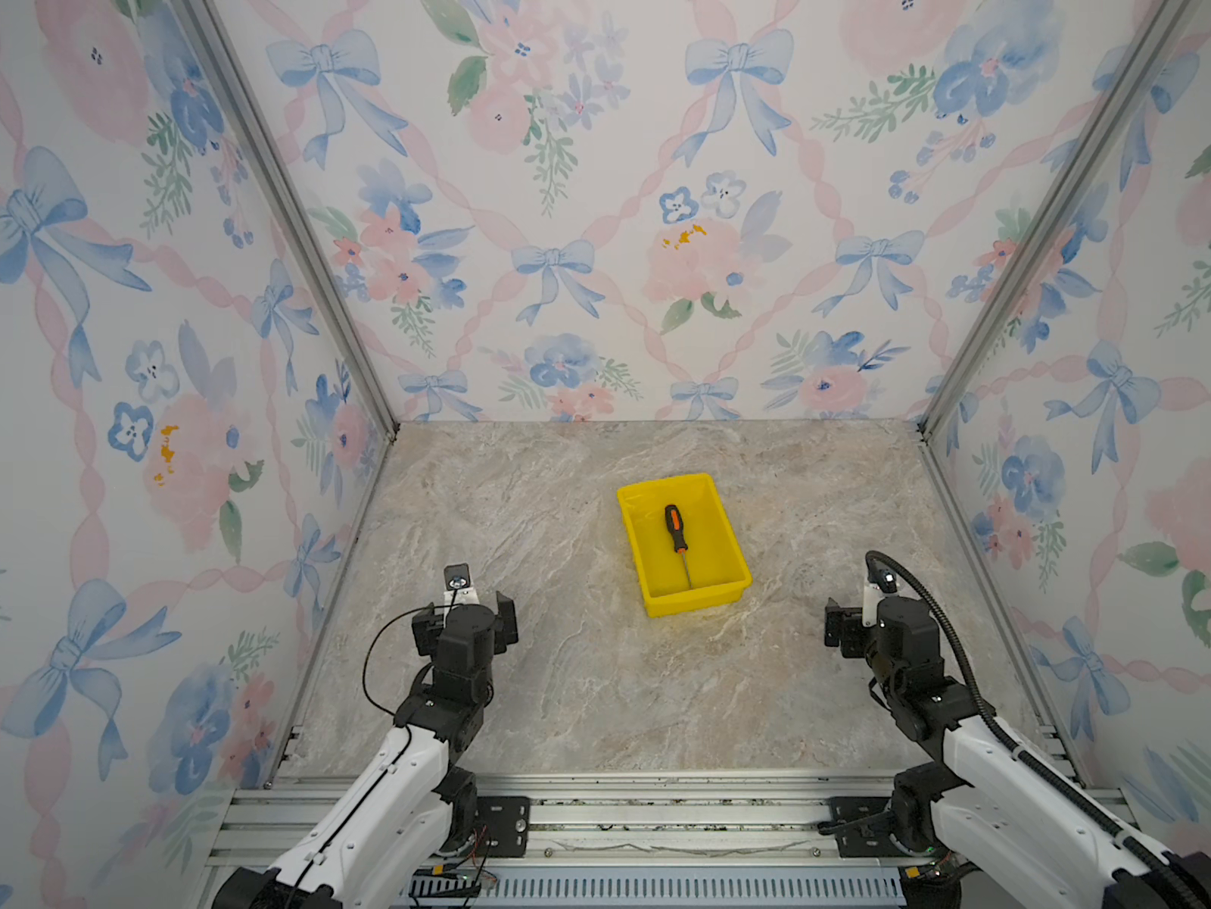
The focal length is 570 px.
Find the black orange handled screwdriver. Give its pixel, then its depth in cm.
(673, 518), 103.8 cm
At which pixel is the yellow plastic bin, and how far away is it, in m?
(719, 572), 0.999 m
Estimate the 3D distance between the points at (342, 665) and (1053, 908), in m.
0.92
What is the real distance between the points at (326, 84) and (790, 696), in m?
1.10
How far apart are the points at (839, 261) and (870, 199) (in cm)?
10.6
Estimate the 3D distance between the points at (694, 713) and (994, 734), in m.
0.41
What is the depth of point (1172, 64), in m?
0.71
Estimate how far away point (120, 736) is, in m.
0.60
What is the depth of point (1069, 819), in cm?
47.6
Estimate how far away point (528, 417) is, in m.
1.25
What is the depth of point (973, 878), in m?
0.72
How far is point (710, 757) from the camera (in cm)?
81.5
